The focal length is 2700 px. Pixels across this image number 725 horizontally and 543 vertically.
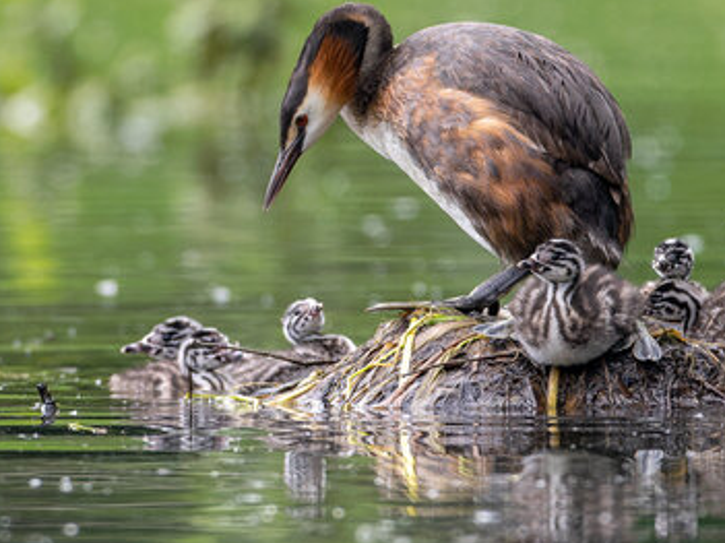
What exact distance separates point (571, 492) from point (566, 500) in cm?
17

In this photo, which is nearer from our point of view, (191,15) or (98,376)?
(98,376)

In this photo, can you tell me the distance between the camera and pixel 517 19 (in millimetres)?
38110

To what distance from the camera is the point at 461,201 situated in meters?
11.6

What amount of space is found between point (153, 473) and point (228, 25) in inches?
784

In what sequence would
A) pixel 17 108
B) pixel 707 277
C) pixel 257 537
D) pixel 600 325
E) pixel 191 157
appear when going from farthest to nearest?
pixel 17 108
pixel 191 157
pixel 707 277
pixel 600 325
pixel 257 537

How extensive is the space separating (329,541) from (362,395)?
3115 mm

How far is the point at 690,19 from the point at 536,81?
3136 centimetres

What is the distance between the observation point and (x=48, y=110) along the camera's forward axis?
31.5 meters

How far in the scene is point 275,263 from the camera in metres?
18.1

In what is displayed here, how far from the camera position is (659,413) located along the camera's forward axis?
1131cm

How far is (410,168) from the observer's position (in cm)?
1200

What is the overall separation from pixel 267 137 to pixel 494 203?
17.8 meters

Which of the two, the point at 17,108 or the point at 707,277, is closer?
the point at 707,277

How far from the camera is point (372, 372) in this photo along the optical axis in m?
12.0

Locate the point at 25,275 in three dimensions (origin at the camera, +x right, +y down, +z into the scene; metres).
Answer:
(-2.19, 0.03, 17.70)

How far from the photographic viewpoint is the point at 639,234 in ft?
61.7

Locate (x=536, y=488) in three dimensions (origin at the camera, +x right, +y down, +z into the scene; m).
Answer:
(0.62, 0.77, 9.61)

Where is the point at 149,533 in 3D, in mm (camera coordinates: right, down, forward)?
(-707, 873, 9027)

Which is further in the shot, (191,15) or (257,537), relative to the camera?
(191,15)

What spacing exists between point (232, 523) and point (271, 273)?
842 centimetres

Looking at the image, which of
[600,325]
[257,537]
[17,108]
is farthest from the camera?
[17,108]

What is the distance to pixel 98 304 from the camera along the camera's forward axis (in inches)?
639
